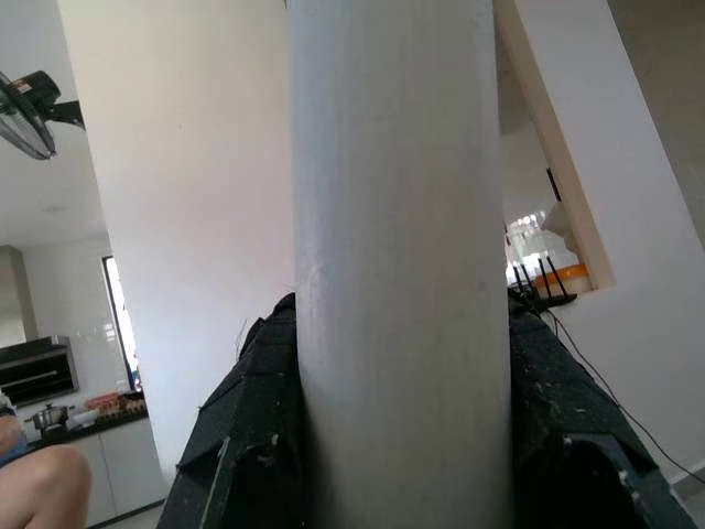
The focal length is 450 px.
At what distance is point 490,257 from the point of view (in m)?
0.062

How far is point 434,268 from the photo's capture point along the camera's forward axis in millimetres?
59

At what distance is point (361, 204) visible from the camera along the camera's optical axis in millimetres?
60

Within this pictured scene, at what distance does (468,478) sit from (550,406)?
0.049ft

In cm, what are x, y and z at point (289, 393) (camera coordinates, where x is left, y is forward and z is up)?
(0.9, 6.4, -1.9)

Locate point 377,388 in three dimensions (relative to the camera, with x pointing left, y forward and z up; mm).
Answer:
(-3, 60, -17)

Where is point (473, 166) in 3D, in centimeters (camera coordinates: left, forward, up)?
(-1.7, 6.1, 1.3)

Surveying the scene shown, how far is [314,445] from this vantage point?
6.6 cm

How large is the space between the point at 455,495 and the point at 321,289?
34 millimetres

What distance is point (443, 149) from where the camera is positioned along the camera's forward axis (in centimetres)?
6.0

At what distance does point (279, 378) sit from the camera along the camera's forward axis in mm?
66

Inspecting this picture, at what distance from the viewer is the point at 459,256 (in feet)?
0.197

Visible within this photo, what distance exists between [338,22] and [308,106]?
12 millimetres

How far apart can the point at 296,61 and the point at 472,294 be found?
0.043m

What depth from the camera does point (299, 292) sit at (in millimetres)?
68

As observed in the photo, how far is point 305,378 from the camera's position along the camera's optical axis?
6.6 centimetres

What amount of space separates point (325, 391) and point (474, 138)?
0.041 meters
